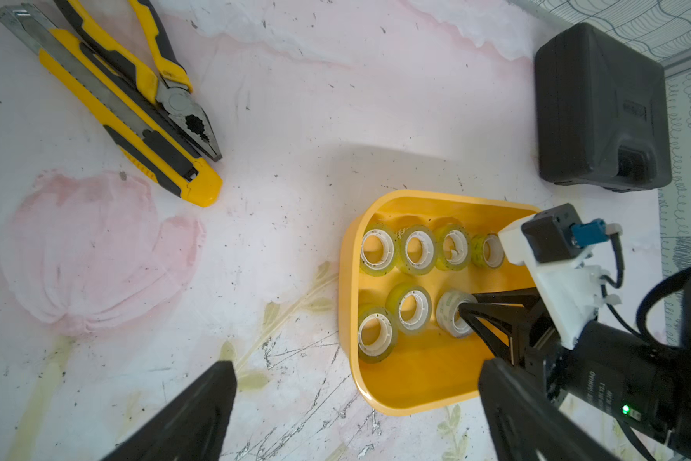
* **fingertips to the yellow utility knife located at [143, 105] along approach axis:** 14 cm.
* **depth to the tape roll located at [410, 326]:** 26 cm.
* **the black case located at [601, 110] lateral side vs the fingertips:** Right.
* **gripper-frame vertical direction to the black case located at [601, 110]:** Up.
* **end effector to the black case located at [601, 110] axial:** 30 cm.
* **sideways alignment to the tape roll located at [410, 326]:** Right 5 cm.
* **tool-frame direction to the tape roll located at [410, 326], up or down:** Down.
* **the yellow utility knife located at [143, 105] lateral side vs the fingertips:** Left.
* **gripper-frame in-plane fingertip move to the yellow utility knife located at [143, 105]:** Left 15 cm / up 8 cm.
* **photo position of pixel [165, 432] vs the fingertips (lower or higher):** Lower.
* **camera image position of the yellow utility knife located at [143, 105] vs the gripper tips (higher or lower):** Higher.
